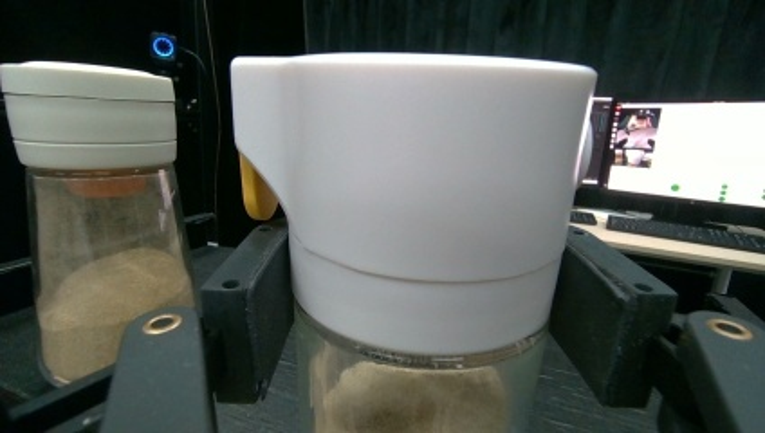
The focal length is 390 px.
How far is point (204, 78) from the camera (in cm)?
118.6
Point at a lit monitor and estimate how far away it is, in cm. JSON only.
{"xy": [686, 150], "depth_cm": 140.3}
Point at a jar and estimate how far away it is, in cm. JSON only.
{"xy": [96, 208], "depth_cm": 13.5}
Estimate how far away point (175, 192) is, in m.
0.16
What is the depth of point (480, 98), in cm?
5.1
